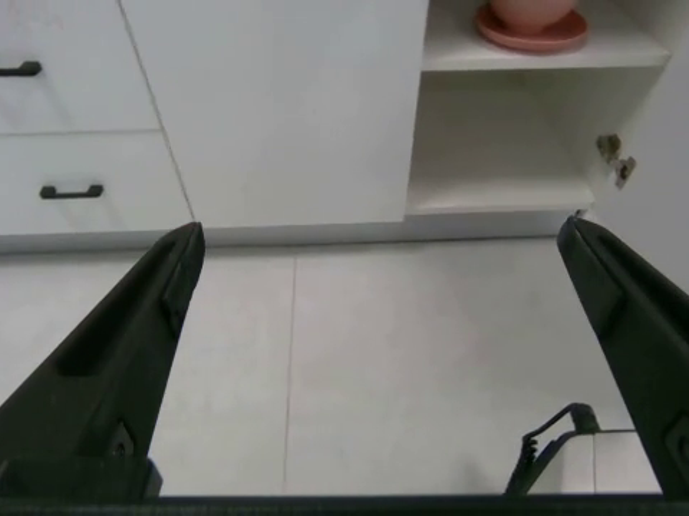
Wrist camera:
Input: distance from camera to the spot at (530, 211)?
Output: 88.8 centimetres
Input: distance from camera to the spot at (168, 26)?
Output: 60.7 centimetres
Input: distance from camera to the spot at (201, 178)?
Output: 78.3 centimetres
